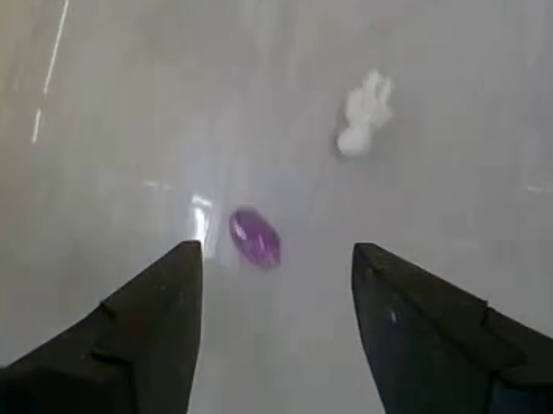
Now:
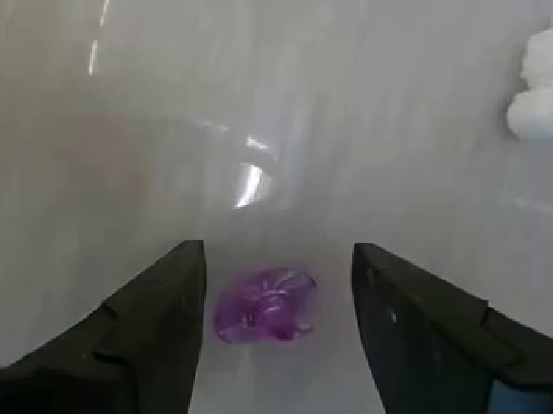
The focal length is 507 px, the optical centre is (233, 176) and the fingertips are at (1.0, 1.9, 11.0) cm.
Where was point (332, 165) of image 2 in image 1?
[236, 194]
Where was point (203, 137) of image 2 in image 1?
[154, 188]
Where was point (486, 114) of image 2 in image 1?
[325, 144]
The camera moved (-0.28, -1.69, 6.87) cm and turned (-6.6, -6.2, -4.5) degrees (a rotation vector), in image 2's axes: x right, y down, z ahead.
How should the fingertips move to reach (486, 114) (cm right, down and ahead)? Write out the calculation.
In image 1: (325, 144)
Lens distortion: small
With the camera's turn undone = (325, 144) rotated by (6.6, 6.2, 4.5) degrees = (389, 93)
Parallax in x = 389 - 486 = -97 px
Pixels from centre = 389 - 233 = 156 px
Depth = (focal length * move right - pixels from centre * move ahead) / parallax = (507 * (-0.28) - 156 * 6.87) / (-97) = (-141.96 - 1071.72) / (-97) = -1213.68 / (-97) = 12.5 cm
Right of the camera = (x - centre x) * depth / focal length = (486 - 233) * 12.5 / 507 = 6.2 cm
Down from the camera = (y - centre y) * depth / focal length = (114 - 176) * 12.5 / 507 = -1.5 cm
From the fingertips = (right, down, depth) - fingertips = (6.2, -1.5, 12.5) - (1.0, 1.9, 11.0) = (5.2, -3.4, 1.5) cm
Would the fingertips close on that exact spot? no
